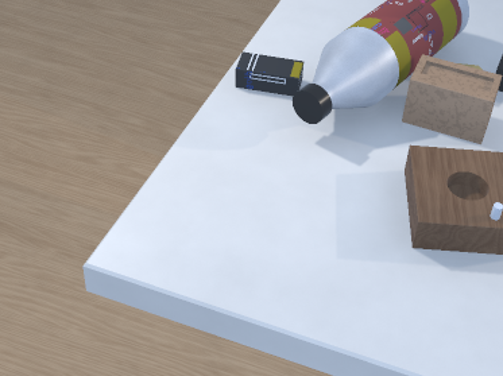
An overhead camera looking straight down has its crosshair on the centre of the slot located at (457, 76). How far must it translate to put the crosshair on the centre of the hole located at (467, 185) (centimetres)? Approx. 11.4 cm
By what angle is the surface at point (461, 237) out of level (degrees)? Approx. 90°
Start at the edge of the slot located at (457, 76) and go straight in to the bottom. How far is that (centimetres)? Approx. 0.4 cm
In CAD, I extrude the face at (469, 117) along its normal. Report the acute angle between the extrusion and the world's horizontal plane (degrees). Approx. 0°
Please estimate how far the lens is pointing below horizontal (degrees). Approx. 43°
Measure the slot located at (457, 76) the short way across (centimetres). Approx. 2.0 cm
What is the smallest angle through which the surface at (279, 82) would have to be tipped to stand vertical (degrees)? Approx. 2°
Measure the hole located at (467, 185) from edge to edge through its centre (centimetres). Approx. 3.1 cm
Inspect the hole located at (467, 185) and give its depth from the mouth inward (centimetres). Approx. 1.3 cm
